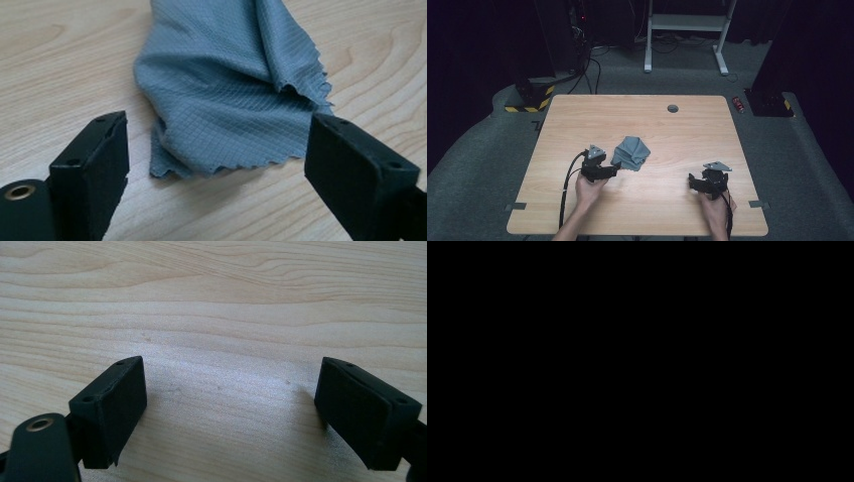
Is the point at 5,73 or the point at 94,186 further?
the point at 5,73

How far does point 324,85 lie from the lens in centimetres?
19.7

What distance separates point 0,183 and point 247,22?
158 mm

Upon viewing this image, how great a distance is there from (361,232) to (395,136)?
0.14 metres

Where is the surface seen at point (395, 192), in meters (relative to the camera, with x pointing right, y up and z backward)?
(0.041, -0.016, -0.070)

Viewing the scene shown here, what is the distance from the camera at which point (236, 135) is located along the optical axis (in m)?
0.15

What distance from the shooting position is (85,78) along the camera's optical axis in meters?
0.17

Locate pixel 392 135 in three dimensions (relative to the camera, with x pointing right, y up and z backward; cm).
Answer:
(11.0, -0.9, -19.0)

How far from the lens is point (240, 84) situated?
0.558ft

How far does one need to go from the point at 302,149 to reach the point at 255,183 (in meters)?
0.04

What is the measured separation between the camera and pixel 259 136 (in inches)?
6.28

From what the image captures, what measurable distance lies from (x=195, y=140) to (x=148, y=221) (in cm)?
4.2

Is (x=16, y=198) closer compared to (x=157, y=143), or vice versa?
(x=16, y=198)

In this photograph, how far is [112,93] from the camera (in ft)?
0.54

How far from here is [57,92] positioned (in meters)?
0.16

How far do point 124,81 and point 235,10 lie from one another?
3.18 inches

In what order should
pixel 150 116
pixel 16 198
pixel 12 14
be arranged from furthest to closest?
pixel 12 14, pixel 150 116, pixel 16 198

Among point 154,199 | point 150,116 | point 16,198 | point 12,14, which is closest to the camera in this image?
point 16,198

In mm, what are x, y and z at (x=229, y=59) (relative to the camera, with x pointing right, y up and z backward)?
(8, 33, -159)

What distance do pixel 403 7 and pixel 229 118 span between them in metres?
0.23

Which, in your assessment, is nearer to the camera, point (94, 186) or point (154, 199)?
point (94, 186)

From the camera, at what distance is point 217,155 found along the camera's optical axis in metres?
0.14

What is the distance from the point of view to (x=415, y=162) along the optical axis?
181 millimetres
